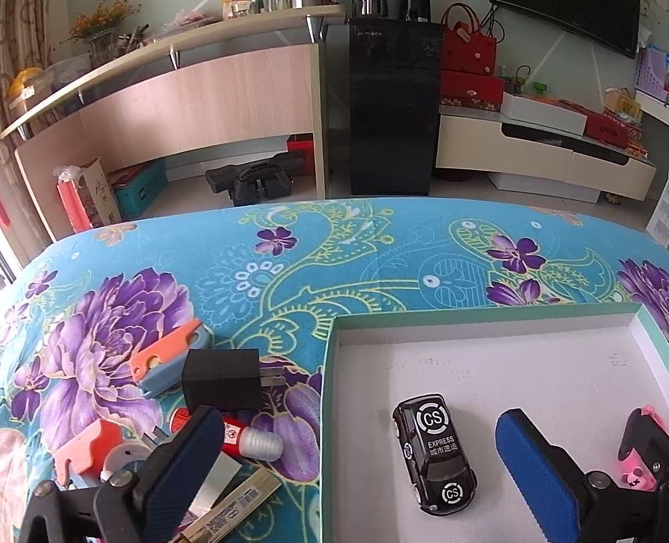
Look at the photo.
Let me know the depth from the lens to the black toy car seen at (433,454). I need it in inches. 6
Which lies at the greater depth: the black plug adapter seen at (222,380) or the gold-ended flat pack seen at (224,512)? black plug adapter
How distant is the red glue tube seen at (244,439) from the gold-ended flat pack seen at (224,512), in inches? 2
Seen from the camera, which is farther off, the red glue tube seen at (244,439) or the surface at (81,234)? surface at (81,234)
